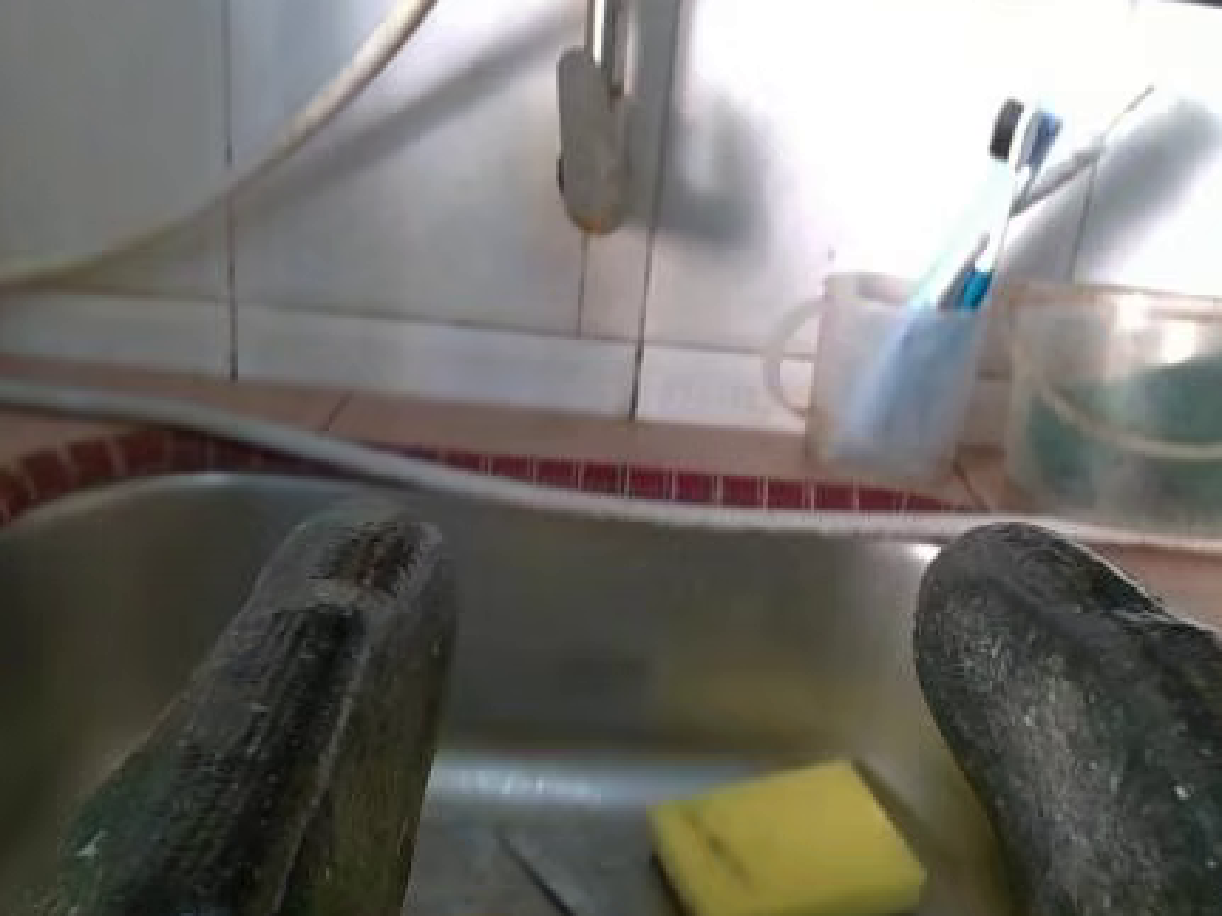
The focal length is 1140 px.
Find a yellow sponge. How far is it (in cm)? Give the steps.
Position in the image: (781, 857)
Endpoints: (673, 884), (896, 832)
Apparent span = √((896 - 673)² + (884 - 832)²) = 229 px
True span ≈ 9.4 cm
Depth = focal length × true span / apparent span = 1140 × 9.4 / 229 = 46.8 cm
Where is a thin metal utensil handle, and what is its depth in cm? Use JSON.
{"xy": [559, 889], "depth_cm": 45.6}
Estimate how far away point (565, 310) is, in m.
0.52
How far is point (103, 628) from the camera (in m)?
0.43
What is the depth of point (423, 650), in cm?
8.8
